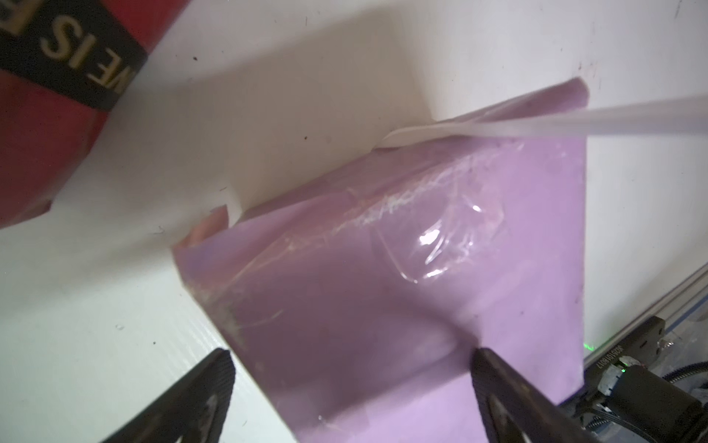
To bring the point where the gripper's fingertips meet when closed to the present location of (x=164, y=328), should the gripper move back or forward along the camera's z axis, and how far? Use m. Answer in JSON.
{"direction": "forward", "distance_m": 0.038}

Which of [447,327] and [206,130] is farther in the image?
[206,130]

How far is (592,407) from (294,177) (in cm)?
43.9

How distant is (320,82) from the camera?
0.415ft

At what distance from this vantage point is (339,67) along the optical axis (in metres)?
0.13

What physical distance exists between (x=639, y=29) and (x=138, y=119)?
0.34 metres

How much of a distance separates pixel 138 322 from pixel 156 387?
0.04 m

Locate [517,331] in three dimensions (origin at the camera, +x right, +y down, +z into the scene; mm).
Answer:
(67, 42, 100)

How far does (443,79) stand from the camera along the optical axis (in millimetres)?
148

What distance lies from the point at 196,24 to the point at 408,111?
10.9 cm

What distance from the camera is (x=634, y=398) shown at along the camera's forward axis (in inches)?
11.37

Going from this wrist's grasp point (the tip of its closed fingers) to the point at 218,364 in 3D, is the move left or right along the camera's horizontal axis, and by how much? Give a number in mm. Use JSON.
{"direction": "left", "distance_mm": 47}

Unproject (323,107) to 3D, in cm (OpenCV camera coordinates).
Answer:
(-1.5, -5.6, 13.0)

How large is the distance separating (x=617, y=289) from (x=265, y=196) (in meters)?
0.39

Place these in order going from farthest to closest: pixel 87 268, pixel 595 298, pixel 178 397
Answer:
pixel 595 298
pixel 87 268
pixel 178 397

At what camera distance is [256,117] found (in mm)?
121

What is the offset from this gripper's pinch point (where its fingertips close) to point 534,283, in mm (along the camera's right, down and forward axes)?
(70, -28, 0)

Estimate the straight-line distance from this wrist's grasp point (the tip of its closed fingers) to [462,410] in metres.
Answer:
0.05

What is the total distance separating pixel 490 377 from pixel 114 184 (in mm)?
169

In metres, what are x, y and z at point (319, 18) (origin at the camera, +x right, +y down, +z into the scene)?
(-0.016, -0.092, 0.119)

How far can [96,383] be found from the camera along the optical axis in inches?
5.06

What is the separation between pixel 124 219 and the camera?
115 mm

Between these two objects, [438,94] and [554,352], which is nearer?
[554,352]

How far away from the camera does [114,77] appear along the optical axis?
0.08 metres

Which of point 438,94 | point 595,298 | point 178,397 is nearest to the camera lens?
point 178,397

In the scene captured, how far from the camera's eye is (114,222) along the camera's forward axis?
11.4 cm

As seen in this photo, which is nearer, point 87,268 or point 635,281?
point 87,268
